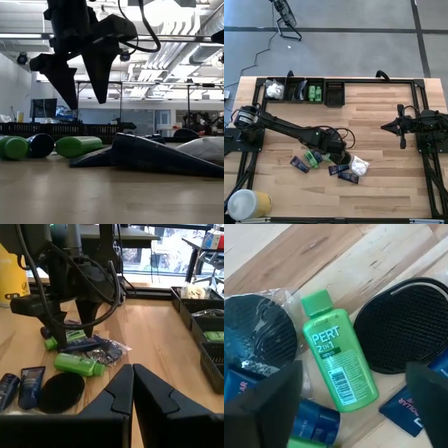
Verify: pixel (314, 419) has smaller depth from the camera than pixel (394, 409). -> yes
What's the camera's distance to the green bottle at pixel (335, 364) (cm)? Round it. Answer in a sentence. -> The distance between the lens and the green bottle at pixel (335, 364) is 15 cm.
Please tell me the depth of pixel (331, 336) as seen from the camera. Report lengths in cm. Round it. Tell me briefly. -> Along the camera's viewing axis, pixel (331, 336) is 15 cm out.
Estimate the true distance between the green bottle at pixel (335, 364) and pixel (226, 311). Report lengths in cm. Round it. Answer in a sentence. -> The direct distance between the green bottle at pixel (335, 364) and pixel (226, 311) works out to 10 cm.
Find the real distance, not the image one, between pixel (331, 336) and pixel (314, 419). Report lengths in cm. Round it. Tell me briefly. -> The Euclidean distance from pixel (331, 336) to pixel (314, 419) measures 7 cm.
